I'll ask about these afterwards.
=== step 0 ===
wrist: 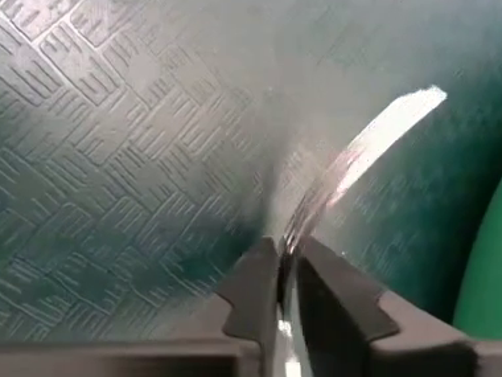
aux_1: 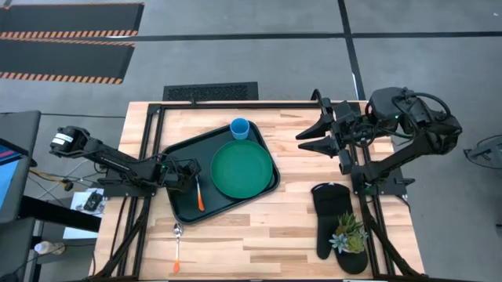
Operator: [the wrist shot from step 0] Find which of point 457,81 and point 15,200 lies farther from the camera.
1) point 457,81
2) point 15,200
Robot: 1)
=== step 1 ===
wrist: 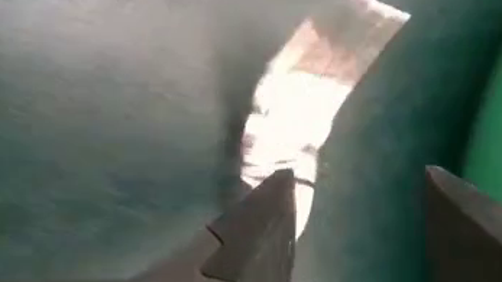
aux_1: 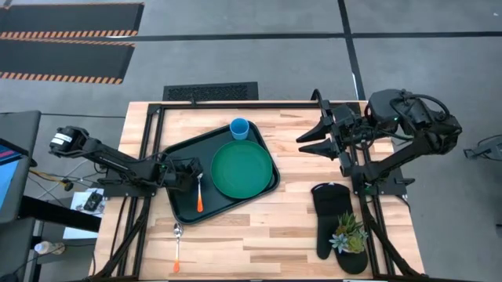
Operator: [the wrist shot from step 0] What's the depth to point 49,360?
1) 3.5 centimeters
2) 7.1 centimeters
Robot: 1)
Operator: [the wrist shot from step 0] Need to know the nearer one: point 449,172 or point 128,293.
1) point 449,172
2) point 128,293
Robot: 2)
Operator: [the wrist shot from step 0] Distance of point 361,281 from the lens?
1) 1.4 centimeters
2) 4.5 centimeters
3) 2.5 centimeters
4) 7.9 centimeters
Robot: 4)
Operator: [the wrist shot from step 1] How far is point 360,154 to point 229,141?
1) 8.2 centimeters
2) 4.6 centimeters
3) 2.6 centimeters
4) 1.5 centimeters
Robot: 2)
